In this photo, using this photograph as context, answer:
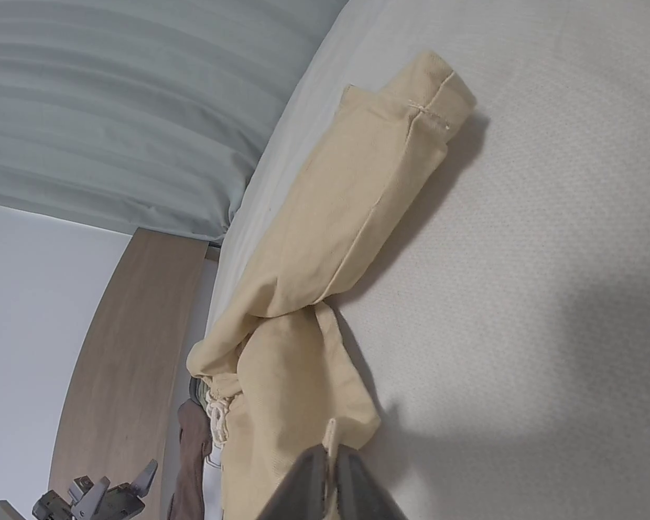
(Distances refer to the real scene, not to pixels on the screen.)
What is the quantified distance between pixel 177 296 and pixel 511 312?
4.157ft

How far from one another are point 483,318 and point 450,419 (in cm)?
3.5

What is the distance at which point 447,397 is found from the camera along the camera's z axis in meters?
0.079

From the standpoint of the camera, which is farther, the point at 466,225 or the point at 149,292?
the point at 149,292

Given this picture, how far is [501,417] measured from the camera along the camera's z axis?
61 millimetres

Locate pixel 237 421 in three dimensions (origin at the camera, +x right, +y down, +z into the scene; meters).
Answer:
(-0.098, 0.173, 0.256)

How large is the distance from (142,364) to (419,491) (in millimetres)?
1106

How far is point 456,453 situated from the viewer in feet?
0.222

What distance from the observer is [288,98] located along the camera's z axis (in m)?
0.993

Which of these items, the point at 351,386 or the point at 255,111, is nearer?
the point at 351,386

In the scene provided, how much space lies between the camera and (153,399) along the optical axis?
31.05 inches

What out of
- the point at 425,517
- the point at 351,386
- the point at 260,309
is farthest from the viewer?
the point at 260,309

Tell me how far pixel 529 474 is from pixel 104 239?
1.645 m

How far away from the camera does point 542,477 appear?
0.043m

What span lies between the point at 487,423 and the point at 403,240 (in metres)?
0.086

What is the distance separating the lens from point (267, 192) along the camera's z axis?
0.574m

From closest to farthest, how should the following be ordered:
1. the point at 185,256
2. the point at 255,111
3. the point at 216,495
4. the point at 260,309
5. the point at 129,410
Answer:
1. the point at 260,309
2. the point at 216,495
3. the point at 129,410
4. the point at 255,111
5. the point at 185,256

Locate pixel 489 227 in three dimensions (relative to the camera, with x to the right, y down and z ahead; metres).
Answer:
(0.057, -0.013, 0.087)

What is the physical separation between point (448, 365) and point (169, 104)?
4.168ft

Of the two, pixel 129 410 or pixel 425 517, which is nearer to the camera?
pixel 425 517

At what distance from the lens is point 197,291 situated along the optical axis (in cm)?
117.2

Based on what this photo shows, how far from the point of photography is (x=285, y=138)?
61.5 cm

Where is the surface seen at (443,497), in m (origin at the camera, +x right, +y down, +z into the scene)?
(0.040, 0.076, 0.064)
